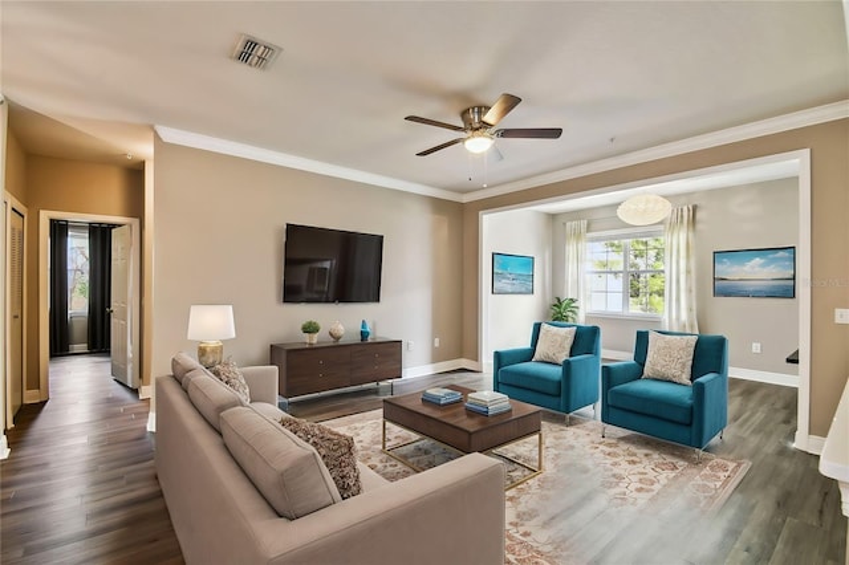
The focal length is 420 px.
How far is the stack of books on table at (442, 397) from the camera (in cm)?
314.6
